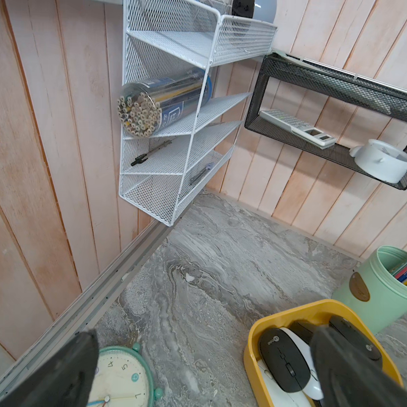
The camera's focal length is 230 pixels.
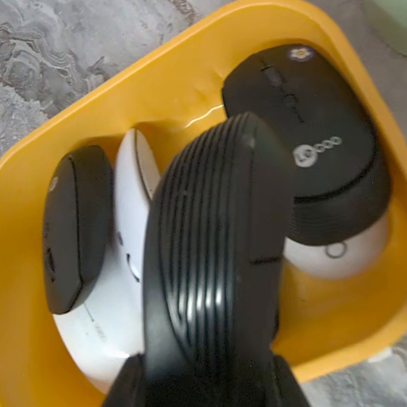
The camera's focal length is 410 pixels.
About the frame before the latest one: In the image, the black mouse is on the right.
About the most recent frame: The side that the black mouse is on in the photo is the left.
